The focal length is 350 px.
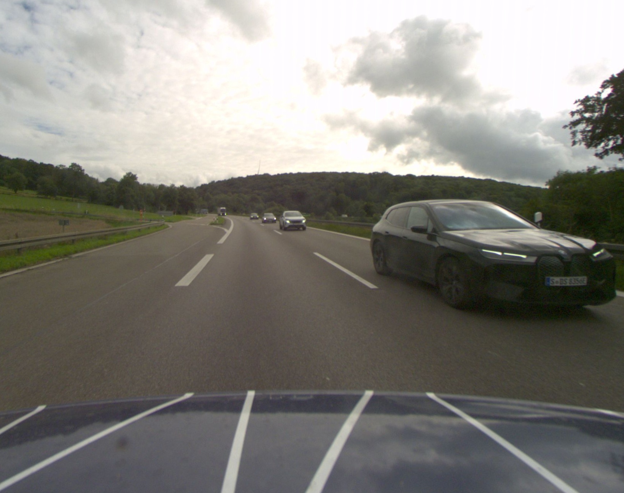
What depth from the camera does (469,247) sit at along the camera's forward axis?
764 cm

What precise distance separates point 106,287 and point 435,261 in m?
7.22

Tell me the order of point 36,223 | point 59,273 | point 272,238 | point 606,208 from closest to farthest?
point 59,273 < point 272,238 < point 36,223 < point 606,208

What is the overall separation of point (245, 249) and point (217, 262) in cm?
407

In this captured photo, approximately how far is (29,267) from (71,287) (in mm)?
3726

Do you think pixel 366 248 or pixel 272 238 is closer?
pixel 366 248

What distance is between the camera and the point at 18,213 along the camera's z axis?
150 feet

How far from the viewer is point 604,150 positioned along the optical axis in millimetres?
57346

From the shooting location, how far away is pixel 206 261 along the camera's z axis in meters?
12.0

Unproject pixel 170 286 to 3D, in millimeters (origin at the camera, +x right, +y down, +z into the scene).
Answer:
(-3393, 949, 7894)

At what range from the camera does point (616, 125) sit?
171ft

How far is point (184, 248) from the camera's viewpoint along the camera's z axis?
16.0 m

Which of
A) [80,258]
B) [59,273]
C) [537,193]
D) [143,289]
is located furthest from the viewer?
[537,193]

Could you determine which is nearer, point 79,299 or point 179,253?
point 79,299

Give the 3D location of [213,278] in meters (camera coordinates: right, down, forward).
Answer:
(-2.64, 0.83, 8.87)

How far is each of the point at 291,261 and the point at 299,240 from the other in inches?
328

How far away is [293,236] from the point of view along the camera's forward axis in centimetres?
2240

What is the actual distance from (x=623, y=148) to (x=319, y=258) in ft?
238

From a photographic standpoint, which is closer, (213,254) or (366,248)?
(366,248)

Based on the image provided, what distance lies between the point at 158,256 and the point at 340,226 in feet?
52.4

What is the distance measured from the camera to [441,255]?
24.6 ft

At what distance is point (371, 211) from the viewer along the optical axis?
9.83 meters

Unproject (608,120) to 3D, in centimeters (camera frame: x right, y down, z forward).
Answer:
(3864, -1723, 5333)
